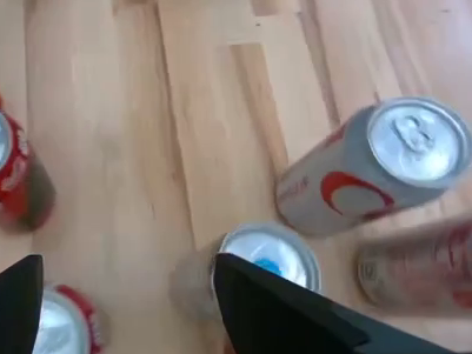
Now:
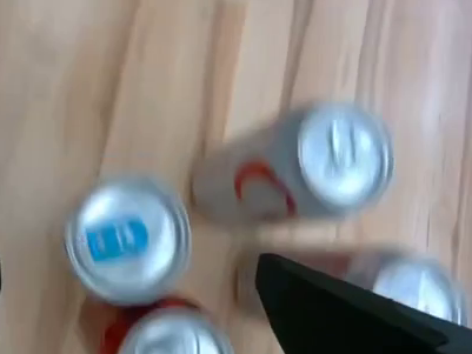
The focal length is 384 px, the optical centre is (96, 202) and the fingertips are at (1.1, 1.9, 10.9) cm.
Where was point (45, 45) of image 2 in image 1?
[107, 141]
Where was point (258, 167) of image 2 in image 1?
[341, 178]
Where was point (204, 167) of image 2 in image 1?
[283, 192]
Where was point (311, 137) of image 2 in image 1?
[378, 136]
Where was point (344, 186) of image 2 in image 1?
[430, 168]
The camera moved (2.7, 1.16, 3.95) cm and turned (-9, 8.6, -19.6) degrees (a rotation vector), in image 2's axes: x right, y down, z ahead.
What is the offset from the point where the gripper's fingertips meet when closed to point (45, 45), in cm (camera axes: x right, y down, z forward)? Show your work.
In image 1: (107, 141)
Lens distortion: small
Without the rotation = (107, 141) rotated by (9, -8.6, 19.6) degrees = (81, 76)
Disparity in x = 81 - 45 = 36 px
Pixels from centre = 81 - 96 = -15 px
Depth = (focal length * move right - pixels from centre * move ahead) / disparity = (384 * 2.7 - (-15) * 3.95) / 36 = (1036.8 - (-59.25)) / 36 = 1096.05 / 36 = 30.4 cm
Right of the camera = (x - centre x) * depth / focal length = (45 - 96) * 30.4 / 384 = -4.0 cm
Down from the camera = (y - centre y) * depth / focal length = (45 - 202) * 30.4 / 384 = -12.4 cm
Offset = (right, down, depth) - fingertips = (-4.0, -12.4, 30.4) - (1.1, 1.9, 10.9) = (-5.1, -14.3, 19.5) cm
Would the fingertips close on that exact spot? no
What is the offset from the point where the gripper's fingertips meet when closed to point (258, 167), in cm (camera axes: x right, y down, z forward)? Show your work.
In image 1: (341, 178)
Lens distortion: small
Without the rotation = (341, 178) rotated by (9, -8.6, 19.6) degrees = (273, 191)
Disparity in y = 191 - 167 = 24 px
Pixels from centre = 191 - 202 = -11 px
Depth = (focal length * move down - pixels from centre * move ahead) / disparity = (384 * 1.16 - (-11) * 3.95) / 24 = (445.44 - (-43.45)) / 24 = 488.89 / 24 = 20.4 cm
Right of the camera = (x - centre x) * depth / focal length = (258 - 96) * 20.4 / 384 = 8.6 cm
Down from the camera = (y - centre y) * depth / focal length = (167 - 202) * 20.4 / 384 = -1.9 cm
Offset = (right, down, depth) - fingertips = (8.6, -1.9, 20.4) - (1.1, 1.9, 10.9) = (7.5, -3.8, 9.5) cm
Would the fingertips close on that exact spot? no
